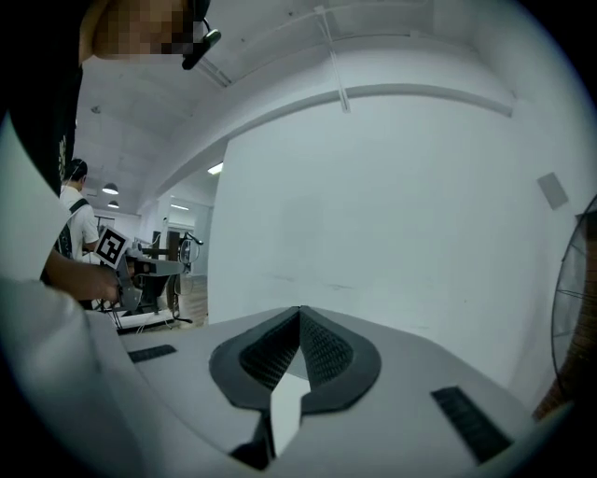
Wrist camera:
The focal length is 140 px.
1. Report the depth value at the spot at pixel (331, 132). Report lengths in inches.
~26.8 in
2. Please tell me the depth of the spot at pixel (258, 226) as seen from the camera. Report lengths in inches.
~32.4 in
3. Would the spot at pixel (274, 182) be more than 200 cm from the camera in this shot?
No
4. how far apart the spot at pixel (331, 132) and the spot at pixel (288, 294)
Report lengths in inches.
~36.5 in
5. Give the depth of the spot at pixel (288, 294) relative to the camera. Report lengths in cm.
~70.1 cm
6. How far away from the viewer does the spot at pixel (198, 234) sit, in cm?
~422.1 cm
